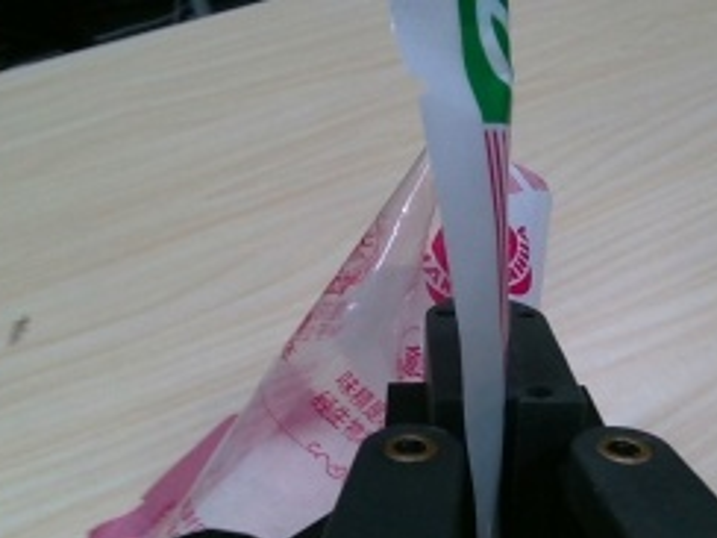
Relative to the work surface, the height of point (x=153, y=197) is 0.0 cm.
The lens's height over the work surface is 20.2 cm.
